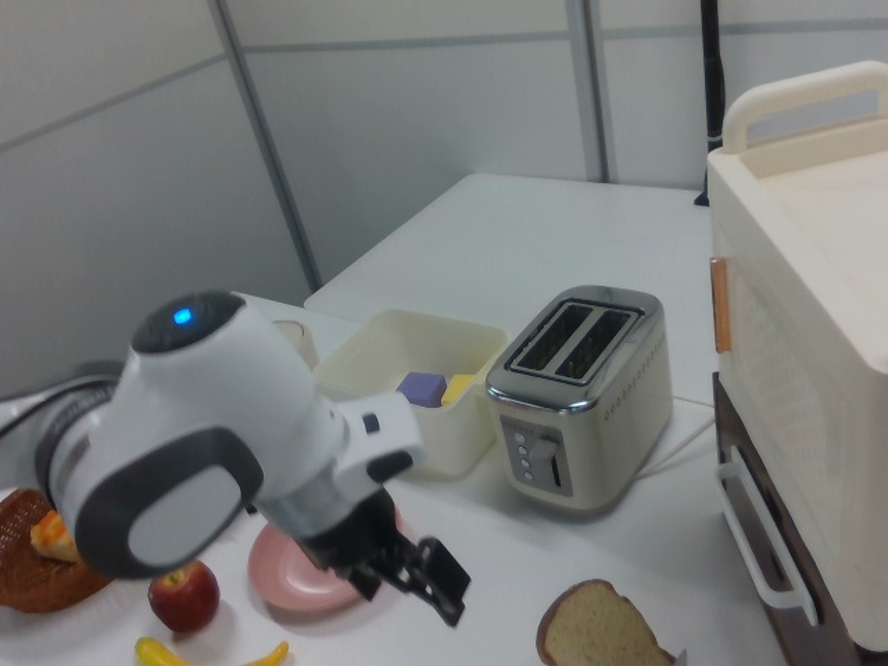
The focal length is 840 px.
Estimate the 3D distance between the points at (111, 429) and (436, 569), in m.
0.262
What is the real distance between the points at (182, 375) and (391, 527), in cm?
22.2
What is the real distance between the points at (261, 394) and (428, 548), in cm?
19.5
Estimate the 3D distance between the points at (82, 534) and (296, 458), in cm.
13.5
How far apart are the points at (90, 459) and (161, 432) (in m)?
0.047
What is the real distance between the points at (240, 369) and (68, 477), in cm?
12.3
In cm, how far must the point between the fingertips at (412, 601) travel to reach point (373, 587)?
4.3
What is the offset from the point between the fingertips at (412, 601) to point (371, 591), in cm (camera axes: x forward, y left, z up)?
2.1, 3.8, 0.2
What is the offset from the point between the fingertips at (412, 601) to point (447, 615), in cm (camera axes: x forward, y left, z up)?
-4.4, -3.0, 0.3
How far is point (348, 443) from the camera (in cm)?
59.1
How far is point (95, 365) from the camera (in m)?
0.602
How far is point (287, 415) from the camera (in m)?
0.537
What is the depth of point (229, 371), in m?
0.505
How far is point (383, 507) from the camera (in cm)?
63.3
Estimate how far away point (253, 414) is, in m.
0.522
